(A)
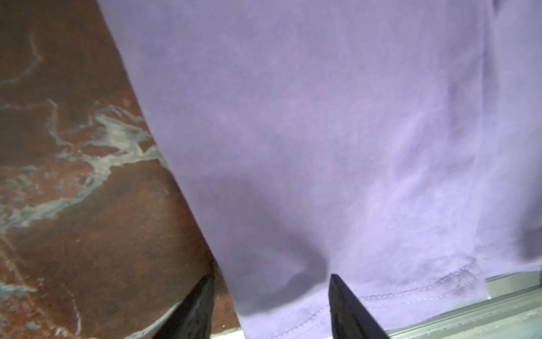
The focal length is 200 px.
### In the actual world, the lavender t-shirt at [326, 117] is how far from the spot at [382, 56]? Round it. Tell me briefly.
They're about 0.03 m apart.

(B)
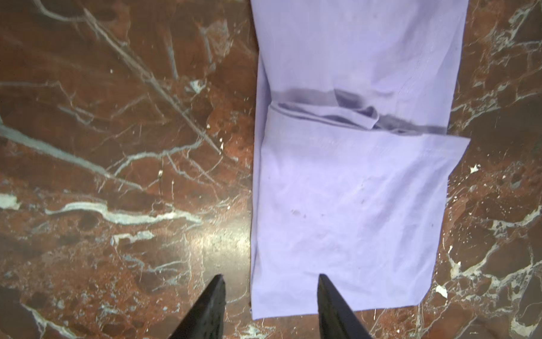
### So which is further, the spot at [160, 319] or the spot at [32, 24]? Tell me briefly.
The spot at [160, 319] is further away.

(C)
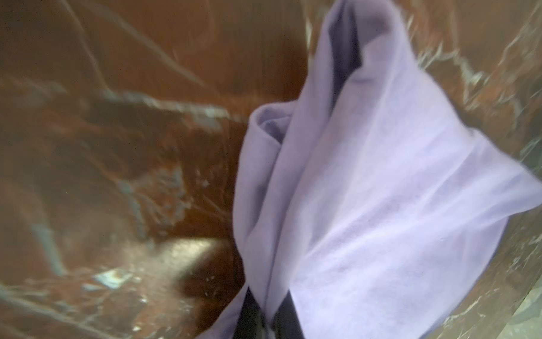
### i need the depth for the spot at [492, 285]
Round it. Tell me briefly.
It's about 0.30 m away.

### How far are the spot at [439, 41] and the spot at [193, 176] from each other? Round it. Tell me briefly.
They're about 0.15 m apart.

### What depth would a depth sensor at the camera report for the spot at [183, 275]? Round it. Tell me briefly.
It's roughly 0.10 m from the lens.

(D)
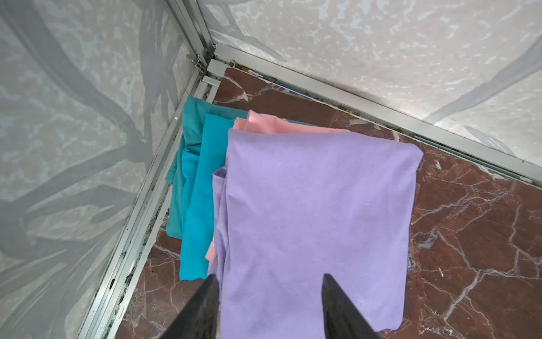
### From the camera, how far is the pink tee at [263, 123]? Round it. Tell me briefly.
Close to 0.24 m.

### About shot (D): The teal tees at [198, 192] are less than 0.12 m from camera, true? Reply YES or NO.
NO.

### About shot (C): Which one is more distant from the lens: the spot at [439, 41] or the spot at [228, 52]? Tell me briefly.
The spot at [439, 41] is more distant.

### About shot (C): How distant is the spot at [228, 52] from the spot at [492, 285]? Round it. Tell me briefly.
roughly 0.46 m

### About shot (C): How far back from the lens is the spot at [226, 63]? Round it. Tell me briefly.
Estimated at 0.08 m.

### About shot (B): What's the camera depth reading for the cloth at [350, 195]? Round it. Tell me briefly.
Around 0.20 m.

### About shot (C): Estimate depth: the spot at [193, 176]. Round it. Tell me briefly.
Roughly 0.09 m from the viewpoint.

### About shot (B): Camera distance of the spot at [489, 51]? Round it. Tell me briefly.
Close to 0.23 m.

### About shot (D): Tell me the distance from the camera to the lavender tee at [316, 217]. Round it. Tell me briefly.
Maybe 0.22 m.

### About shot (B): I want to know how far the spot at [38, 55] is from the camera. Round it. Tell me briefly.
Somewhere near 0.15 m.

